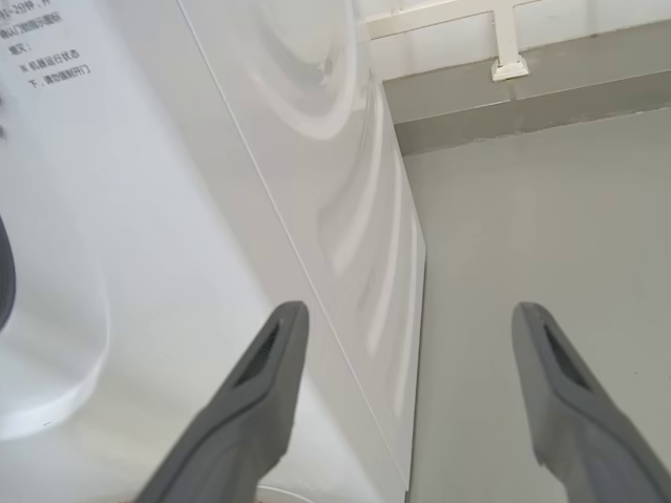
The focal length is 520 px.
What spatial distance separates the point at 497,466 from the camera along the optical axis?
500 millimetres

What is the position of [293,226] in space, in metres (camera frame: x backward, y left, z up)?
(-0.329, 0.025, 0.016)

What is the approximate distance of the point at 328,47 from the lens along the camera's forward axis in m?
0.442

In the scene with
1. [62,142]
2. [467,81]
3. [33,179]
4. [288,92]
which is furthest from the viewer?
[467,81]

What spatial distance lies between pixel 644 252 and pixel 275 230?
548 millimetres

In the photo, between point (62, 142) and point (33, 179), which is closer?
point (62, 142)

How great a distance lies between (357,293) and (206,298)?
0.165m

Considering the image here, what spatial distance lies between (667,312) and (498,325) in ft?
0.637

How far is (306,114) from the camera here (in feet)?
1.225

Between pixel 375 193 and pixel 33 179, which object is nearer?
pixel 33 179

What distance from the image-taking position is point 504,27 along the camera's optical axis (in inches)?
36.68

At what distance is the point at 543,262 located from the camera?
0.689m

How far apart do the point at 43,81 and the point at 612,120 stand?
93.8cm

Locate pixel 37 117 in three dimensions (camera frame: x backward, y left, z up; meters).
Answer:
(-0.235, 0.128, 0.058)

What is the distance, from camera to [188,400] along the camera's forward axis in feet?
1.202

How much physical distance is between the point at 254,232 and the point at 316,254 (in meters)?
0.079

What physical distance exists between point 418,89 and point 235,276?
2.979 feet

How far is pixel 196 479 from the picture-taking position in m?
0.070

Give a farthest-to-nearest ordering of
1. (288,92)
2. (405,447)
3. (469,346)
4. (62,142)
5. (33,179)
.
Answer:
(469,346) → (405,447) → (288,92) → (33,179) → (62,142)

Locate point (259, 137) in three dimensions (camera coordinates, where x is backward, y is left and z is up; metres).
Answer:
(-0.299, 0.042, 0.065)

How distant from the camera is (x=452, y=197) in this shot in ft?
2.874

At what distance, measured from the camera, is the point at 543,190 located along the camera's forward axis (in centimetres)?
80.4

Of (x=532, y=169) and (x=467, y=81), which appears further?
(x=467, y=81)
